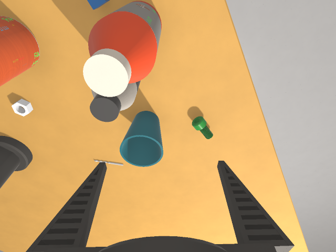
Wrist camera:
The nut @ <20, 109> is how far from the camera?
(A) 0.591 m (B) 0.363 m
(B) 0.363 m

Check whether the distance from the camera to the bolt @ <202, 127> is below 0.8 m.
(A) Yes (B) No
(A) Yes

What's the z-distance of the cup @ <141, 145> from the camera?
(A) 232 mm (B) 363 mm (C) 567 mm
(B) 363 mm

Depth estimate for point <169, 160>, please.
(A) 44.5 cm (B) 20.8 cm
(A) 44.5 cm

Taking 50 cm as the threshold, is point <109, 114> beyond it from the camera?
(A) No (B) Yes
(A) No

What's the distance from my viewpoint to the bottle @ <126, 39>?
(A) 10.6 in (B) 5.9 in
(B) 5.9 in

